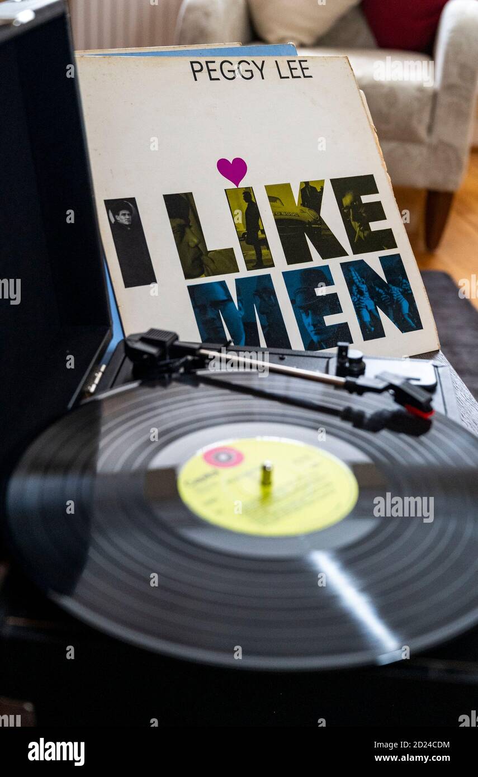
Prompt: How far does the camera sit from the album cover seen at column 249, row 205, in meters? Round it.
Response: approx. 1.06 meters

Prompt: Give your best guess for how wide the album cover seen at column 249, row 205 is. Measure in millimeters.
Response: approx. 305 millimeters

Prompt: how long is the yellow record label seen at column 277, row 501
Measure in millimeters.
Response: approx. 116 millimeters

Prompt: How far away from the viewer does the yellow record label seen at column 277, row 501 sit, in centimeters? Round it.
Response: approx. 76 centimeters

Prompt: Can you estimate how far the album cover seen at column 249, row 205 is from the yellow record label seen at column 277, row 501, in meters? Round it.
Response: approx. 0.38 meters

